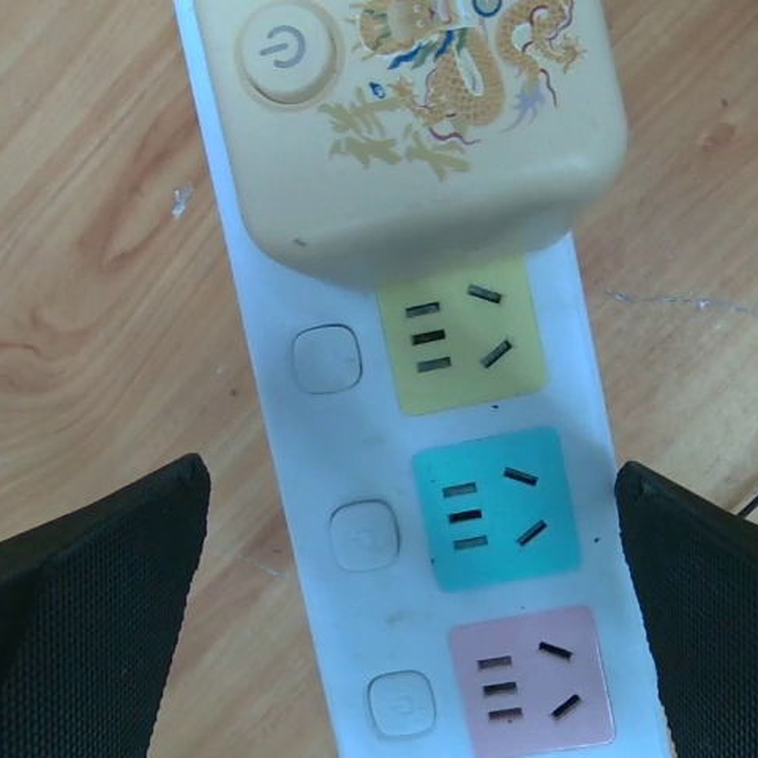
**Question:** you're the gripper. is the tan plug less than 0.2 m from your fingertips?
**Answer:** Yes

**Question:** Where along the depth axis is the white plastic power strip, counting from the camera in metres?
**Answer:** 0.158 m

**Question:** Which way is the white plastic power strip from the fingertips, left or right, and how far in metres?
**Answer:** Left: 0.014 m

